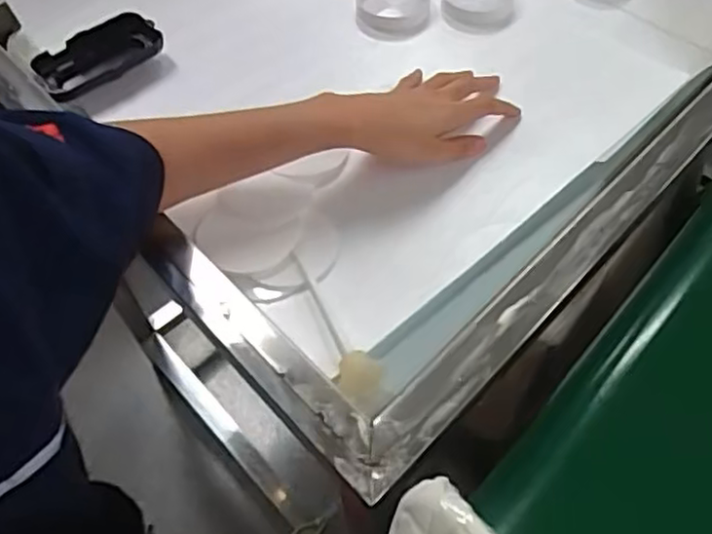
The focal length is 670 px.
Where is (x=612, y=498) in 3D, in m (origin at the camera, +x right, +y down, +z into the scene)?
(0.240, 0.210, 0.632)

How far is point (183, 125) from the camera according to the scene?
1.616 feet

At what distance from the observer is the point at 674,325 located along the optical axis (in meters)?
0.565

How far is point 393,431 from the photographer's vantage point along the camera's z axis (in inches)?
15.90

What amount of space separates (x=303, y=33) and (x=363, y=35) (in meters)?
0.065

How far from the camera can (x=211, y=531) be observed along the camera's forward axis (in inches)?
43.82

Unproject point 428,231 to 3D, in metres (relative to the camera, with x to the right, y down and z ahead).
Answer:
(0.059, -0.030, 0.528)

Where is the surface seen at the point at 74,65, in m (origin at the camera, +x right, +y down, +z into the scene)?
(-0.257, -0.189, 0.629)

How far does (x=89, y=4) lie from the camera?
0.683m

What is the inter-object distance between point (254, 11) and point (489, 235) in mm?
368

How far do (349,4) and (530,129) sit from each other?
0.774 ft

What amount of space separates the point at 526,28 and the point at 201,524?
88.3cm

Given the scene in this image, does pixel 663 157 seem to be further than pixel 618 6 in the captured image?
No

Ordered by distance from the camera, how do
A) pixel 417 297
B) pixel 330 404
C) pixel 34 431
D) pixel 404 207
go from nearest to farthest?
pixel 34 431
pixel 330 404
pixel 417 297
pixel 404 207

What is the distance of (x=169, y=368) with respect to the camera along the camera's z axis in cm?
113.3

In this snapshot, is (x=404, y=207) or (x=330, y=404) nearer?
(x=330, y=404)

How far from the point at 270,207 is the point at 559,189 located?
0.235 meters

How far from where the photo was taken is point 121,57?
0.636m

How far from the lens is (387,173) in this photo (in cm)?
55.7

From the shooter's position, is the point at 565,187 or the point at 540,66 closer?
the point at 565,187

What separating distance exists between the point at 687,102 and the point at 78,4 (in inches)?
23.63

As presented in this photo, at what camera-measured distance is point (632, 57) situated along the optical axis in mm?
600

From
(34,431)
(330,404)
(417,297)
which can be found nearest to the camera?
(34,431)
